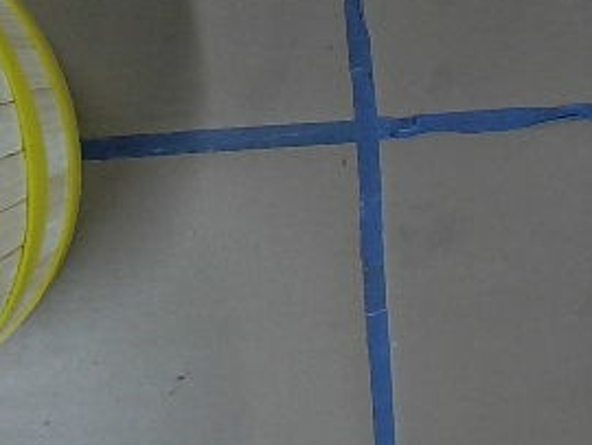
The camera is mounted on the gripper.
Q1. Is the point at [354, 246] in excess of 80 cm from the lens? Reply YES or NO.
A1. NO

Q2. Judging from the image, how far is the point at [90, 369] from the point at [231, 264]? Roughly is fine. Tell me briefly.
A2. Roughly 8 cm.

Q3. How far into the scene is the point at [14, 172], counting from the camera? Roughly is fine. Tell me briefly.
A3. 37 cm or so.

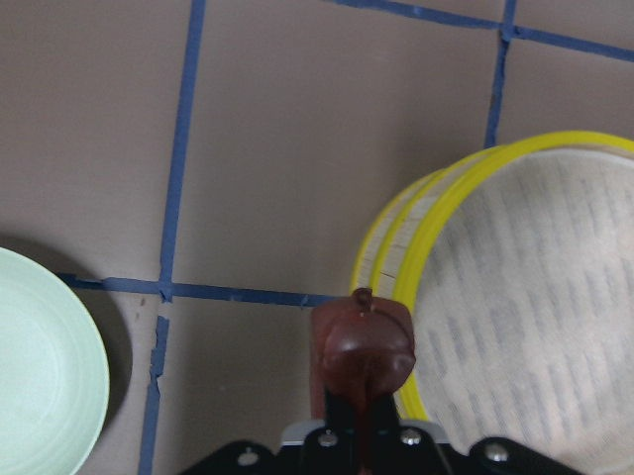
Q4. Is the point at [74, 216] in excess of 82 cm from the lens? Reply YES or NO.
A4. NO

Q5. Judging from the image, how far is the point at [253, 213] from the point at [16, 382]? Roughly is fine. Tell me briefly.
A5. Roughly 21 cm.

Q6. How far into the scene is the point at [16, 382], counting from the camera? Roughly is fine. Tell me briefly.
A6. 33 cm or so.

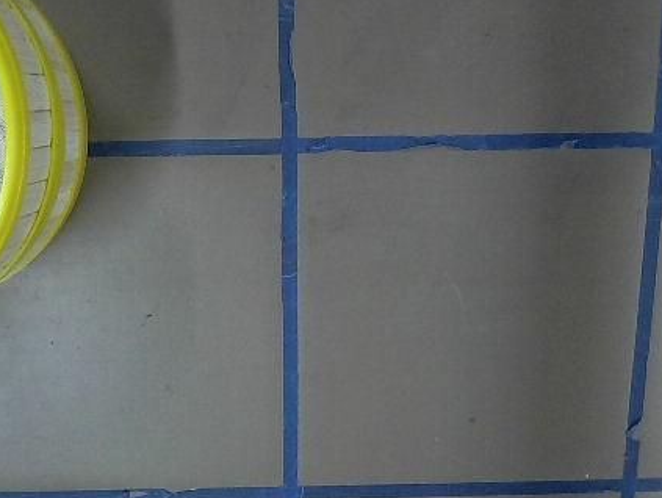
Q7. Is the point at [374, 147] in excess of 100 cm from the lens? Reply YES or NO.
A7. NO

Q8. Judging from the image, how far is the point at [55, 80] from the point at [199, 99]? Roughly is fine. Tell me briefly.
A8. Roughly 9 cm.

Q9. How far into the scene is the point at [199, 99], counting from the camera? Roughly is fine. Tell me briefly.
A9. 45 cm or so.

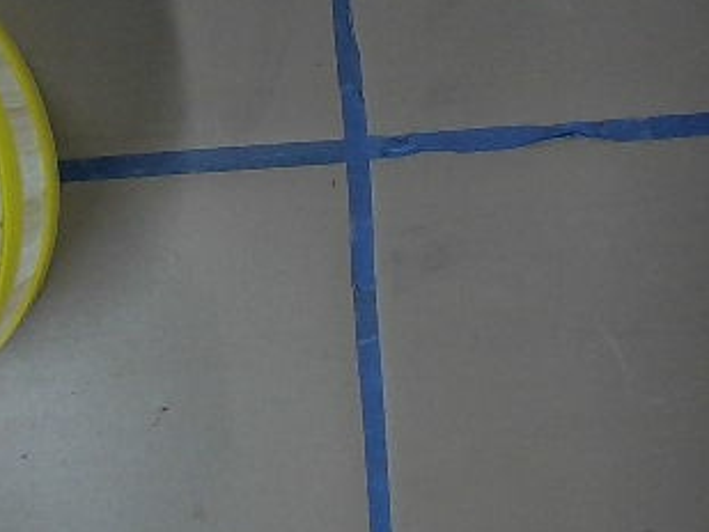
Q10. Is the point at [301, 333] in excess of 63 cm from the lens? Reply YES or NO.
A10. NO

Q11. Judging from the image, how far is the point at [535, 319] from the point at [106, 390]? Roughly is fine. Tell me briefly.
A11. Roughly 19 cm.

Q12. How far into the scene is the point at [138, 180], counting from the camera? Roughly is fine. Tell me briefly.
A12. 46 cm or so.

